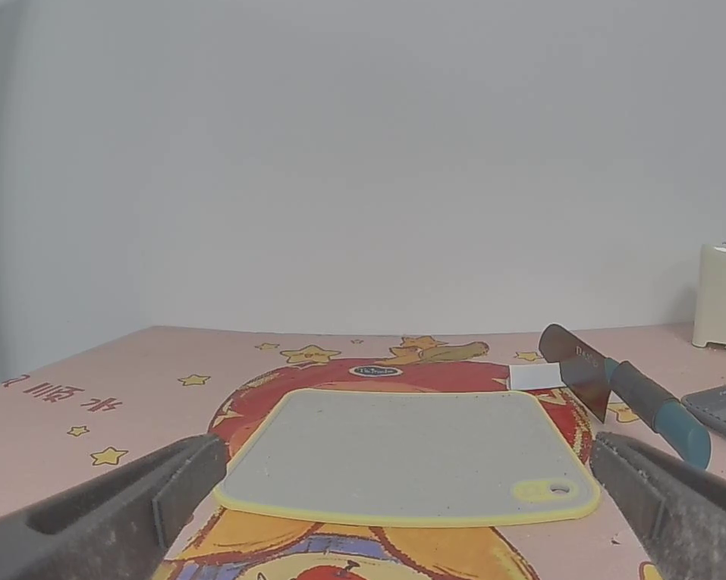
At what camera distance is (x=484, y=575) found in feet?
0.574

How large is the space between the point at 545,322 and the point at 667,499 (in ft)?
2.092

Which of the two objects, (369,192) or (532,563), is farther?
(369,192)

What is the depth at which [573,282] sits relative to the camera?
0.635 meters

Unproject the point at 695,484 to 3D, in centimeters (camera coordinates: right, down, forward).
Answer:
(6.7, 4.2, 6.1)

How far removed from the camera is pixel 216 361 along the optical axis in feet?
1.734

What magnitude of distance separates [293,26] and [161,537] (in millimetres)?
760

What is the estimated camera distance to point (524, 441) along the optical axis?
11.71 inches

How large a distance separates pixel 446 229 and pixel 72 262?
73.9cm

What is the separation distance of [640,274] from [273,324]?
668mm

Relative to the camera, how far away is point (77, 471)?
25.1cm

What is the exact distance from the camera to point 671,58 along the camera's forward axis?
22.01 inches

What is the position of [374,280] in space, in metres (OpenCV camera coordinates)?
(0.019, -0.015, 0.663)

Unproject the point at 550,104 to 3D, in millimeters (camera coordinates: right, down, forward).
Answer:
(327, -322, 599)

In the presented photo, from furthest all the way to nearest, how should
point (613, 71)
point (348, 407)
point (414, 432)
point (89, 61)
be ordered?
point (89, 61)
point (613, 71)
point (348, 407)
point (414, 432)

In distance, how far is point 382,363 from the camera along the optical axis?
523 mm

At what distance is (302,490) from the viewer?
25.3 cm

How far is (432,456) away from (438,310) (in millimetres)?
388

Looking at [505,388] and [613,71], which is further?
[613,71]

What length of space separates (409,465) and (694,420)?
0.199 meters

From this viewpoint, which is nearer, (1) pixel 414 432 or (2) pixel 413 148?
(1) pixel 414 432

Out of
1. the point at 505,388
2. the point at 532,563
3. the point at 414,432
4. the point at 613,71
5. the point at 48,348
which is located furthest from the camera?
the point at 48,348

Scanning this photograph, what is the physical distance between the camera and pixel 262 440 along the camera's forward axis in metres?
0.322
